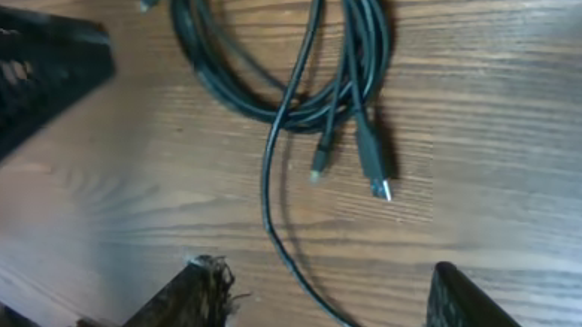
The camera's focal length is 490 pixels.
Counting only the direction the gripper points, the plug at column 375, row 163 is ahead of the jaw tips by 0.129m.
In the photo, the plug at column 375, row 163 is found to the right of the gripper.
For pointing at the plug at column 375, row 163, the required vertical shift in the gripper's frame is down.
